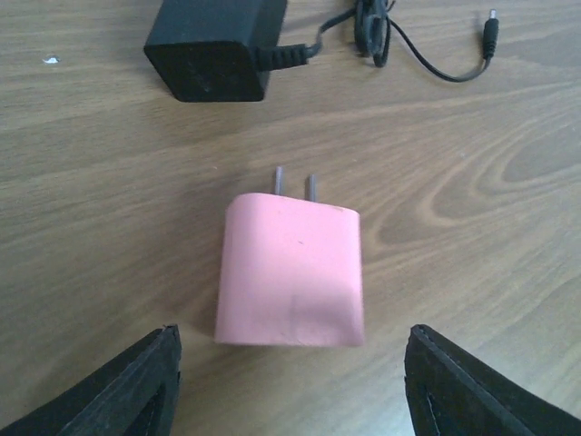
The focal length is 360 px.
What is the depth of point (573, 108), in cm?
24.4
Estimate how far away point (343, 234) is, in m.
0.11
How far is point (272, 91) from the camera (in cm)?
14.8
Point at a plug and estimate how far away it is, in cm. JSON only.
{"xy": [291, 290], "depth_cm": 9.6}
